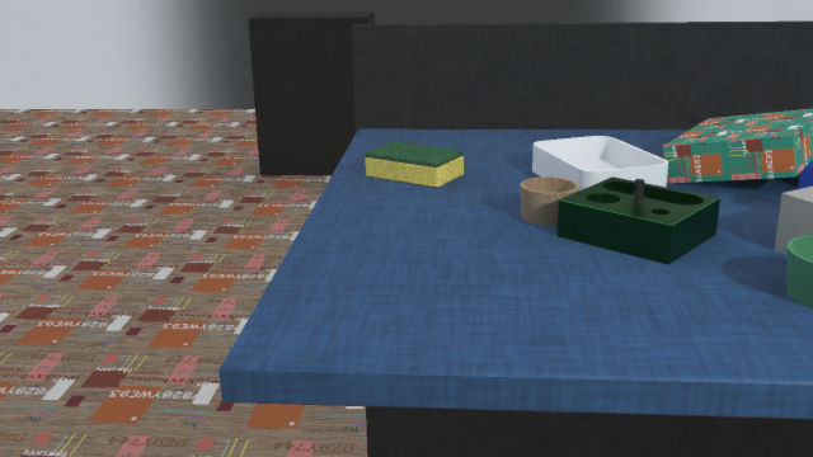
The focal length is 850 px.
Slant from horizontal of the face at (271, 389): 90 deg
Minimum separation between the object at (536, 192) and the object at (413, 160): 13 cm
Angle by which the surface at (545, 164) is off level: 90 deg
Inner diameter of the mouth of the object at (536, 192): 5 cm
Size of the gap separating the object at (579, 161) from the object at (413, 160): 9 cm
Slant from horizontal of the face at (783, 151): 90 deg
